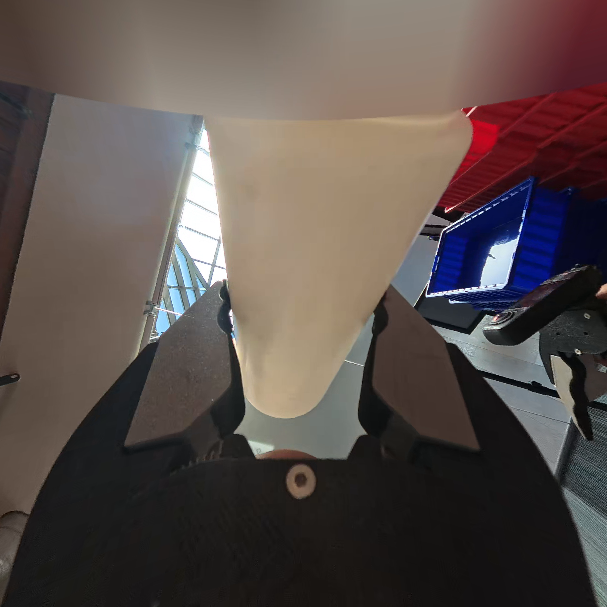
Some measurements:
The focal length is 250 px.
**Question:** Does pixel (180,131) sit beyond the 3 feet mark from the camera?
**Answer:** yep

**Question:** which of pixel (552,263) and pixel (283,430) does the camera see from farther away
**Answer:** pixel (283,430)

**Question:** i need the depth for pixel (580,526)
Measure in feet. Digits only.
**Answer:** 4.1

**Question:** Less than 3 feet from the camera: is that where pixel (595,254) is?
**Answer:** yep

